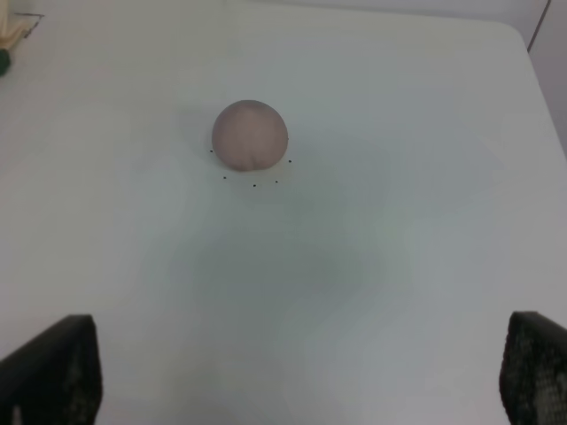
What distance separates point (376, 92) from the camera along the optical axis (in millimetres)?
587

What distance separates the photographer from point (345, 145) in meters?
0.531

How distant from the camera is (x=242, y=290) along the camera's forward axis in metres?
0.419

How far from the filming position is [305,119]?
0.554 metres

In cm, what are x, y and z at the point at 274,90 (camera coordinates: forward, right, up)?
(58.2, -1.2, 13.2)

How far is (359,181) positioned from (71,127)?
284mm

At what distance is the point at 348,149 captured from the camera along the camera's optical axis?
1.731 feet

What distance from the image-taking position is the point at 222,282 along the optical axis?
423mm

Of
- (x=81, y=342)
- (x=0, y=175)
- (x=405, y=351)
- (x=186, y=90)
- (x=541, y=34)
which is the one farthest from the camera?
(x=541, y=34)

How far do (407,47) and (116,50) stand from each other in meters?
0.337

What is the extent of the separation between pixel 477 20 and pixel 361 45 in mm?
165

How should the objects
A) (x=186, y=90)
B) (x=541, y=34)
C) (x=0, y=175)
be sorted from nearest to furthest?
1. (x=0, y=175)
2. (x=186, y=90)
3. (x=541, y=34)

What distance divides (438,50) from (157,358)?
47.8cm

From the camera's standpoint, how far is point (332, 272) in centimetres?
43.5

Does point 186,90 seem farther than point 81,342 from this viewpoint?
Yes

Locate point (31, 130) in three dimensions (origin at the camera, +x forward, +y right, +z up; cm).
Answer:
(52.5, -24.5, 8.0)

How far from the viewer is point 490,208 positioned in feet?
1.594

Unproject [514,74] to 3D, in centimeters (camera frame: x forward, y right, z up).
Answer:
(61.8, 25.9, 15.7)

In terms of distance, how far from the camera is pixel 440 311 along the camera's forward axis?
41.6 cm

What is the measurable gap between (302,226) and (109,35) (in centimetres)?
35.2

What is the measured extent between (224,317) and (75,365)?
305 mm

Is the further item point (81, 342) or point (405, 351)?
point (405, 351)

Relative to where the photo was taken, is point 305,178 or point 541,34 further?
point 541,34
